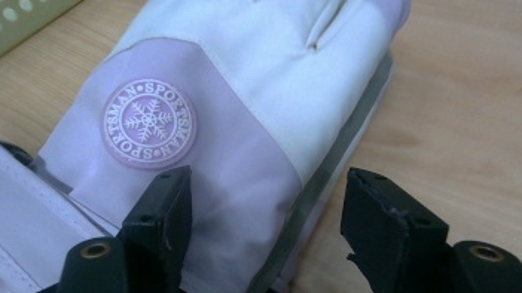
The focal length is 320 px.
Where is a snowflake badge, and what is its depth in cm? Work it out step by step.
Pixel: (140, 145)
Edge pixels: (103, 123), (195, 123)
Size in pixels = 195 − 103 = 92 px
Actual size ≈ 2.7 cm
Distance from the camera = focal length × actual size ÷ size in pixels = 320 × 2.7 ÷ 92 = 9.4 cm
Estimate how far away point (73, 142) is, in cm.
9.6
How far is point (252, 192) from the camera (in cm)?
9.7
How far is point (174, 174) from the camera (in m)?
0.089
